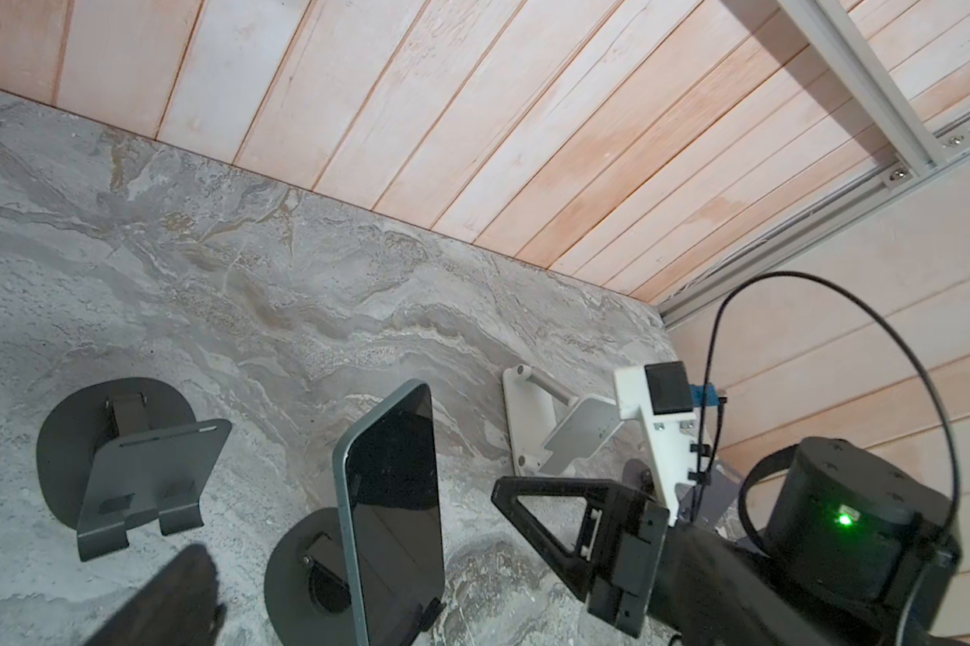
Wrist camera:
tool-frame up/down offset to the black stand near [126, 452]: down by 87 millimeters
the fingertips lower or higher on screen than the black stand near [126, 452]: lower
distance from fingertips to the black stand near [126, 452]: 202 millimeters
